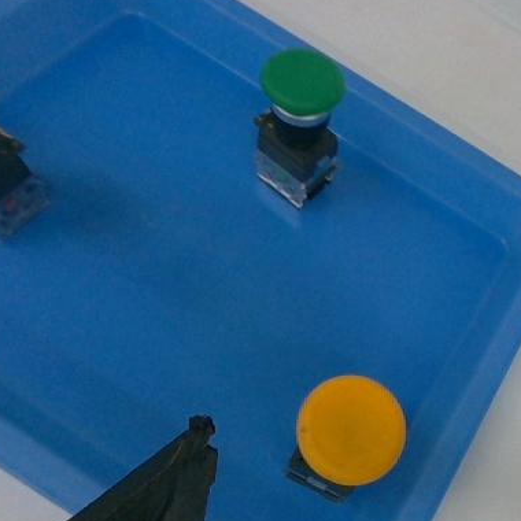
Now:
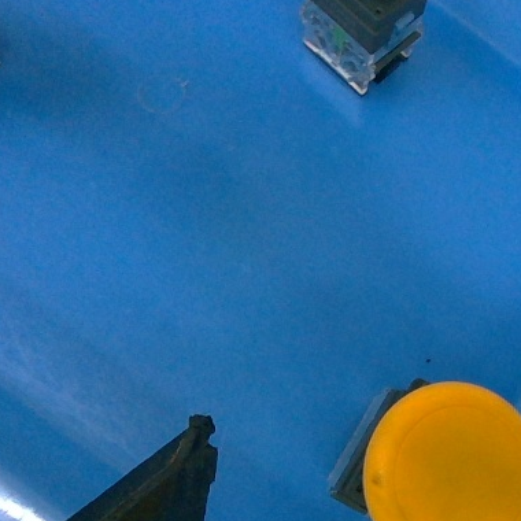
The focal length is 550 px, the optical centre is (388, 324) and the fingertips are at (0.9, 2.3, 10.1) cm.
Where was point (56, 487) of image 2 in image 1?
[95, 472]
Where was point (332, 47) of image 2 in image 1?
[277, 178]
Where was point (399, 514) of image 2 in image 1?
[317, 448]
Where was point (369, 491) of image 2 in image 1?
[299, 436]
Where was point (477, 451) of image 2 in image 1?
[363, 412]
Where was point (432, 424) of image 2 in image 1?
[335, 397]
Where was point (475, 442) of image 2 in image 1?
[361, 406]
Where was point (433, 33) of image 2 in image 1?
[349, 163]
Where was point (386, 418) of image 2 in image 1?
[308, 397]
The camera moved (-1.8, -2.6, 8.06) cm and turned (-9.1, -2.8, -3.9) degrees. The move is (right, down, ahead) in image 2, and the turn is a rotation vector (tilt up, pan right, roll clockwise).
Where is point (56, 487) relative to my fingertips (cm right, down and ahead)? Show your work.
Same point in image 1: (95, 472)
Lens distortion: small
Corrected for the turn = (95, 472) rotated by (9.1, 2.8, 3.9) degrees = (130, 361)
Parallax in y = 361 - 487 = -126 px
Pixels from centre = 361 - 324 = 37 px
Depth = (focal length * move down - pixels from centre * move ahead) / parallax = (550 * (-2.6) - 37 * 8.06) / (-126) = (-1430 - 298.22) / (-126) = -1728.22 / (-126) = 13.7 cm
Right of the camera = (x - centre x) * depth / focal length = (56 - 388) * 13.7 / 550 = -8.3 cm
Down from the camera = (y - centre y) * depth / focal length = (487 - 324) * 13.7 / 550 = 4.1 cm
Offset = (right, down, depth) - fingertips = (-8.3, 4.1, 13.7) - (0.9, 2.3, 10.1) = (-9.2, 1.8, 3.6) cm
Between the fingers? no
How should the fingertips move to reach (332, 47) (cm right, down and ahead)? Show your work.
Same point in image 1: (277, 178)
Lens distortion: small, but the shift is too small to rely on once the turn is undone
Depth by eye ~ 19.6 cm
Right of the camera = (x - centre x) * depth / focal length = (332 - 388) * 19.6 / 550 = -2.0 cm
Down from the camera = (y - centre y) * depth / focal length = (47 - 324) * 19.6 / 550 = -9.9 cm
Offset = (right, down, depth) - fingertips = (-2.0, -9.9, 19.6) - (0.9, 2.3, 10.1) = (-2.9, -12.2, 9.5) cm
Between the fingers? no
